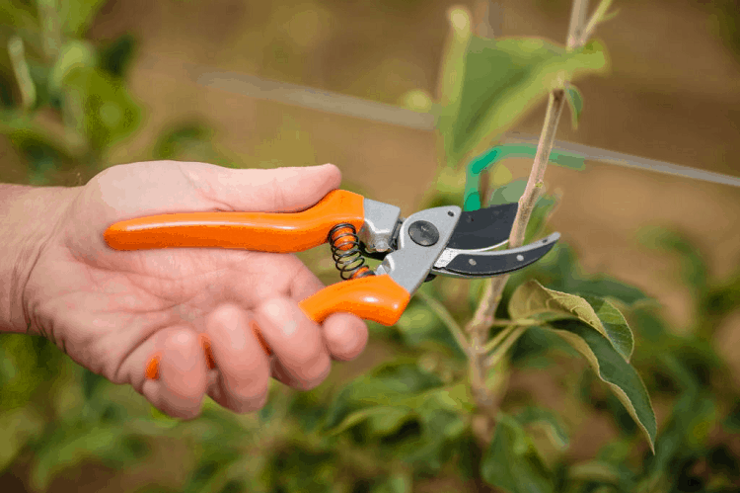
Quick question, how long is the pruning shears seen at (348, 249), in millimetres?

204 millimetres

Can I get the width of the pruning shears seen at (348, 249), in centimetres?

5.5 centimetres

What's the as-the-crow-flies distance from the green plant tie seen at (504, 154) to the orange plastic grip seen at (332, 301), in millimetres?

120 millimetres

